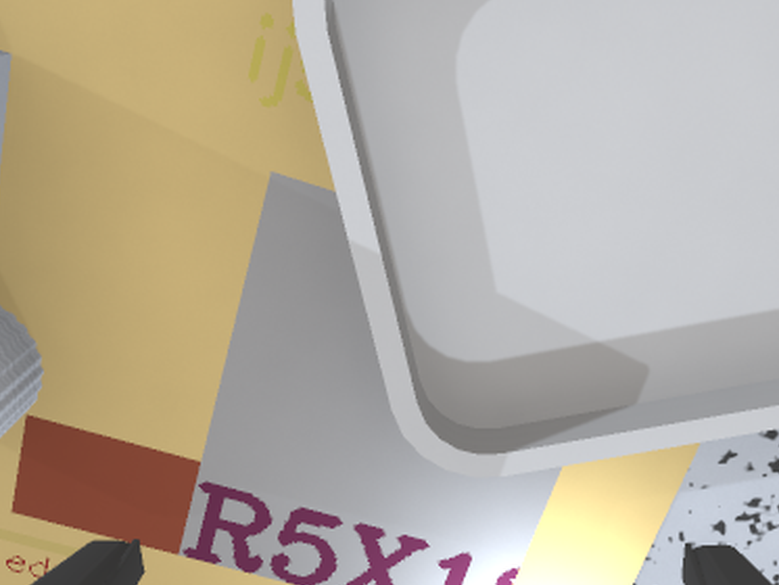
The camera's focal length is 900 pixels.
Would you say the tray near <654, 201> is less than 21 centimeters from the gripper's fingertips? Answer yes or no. Yes
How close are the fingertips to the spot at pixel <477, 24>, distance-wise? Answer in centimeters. About 11.9 centimeters.
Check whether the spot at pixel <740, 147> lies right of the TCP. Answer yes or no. Yes
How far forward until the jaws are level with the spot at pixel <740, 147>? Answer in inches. 4.1 inches or so.
